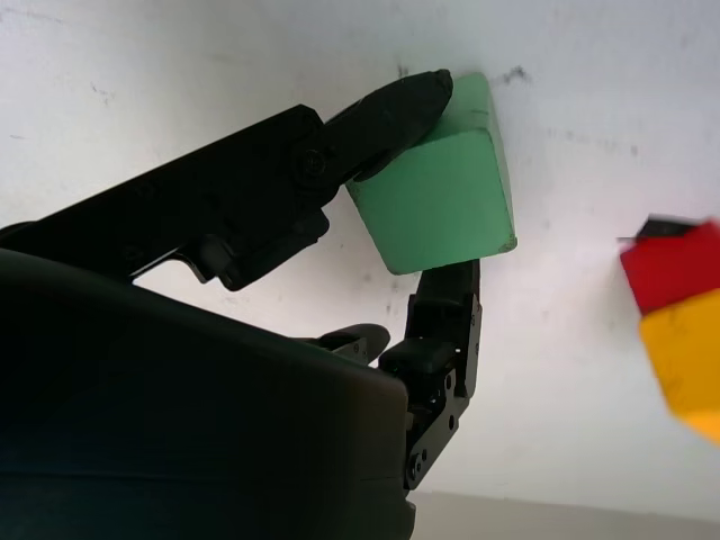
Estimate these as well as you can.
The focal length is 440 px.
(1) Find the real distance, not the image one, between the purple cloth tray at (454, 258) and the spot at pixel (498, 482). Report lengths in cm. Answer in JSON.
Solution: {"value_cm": null}
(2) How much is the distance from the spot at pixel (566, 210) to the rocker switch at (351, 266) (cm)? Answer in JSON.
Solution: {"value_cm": null}
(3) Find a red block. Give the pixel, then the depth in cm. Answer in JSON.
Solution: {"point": [675, 264], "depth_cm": 20.9}
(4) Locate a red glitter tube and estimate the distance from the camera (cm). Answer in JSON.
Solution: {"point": null, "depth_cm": null}
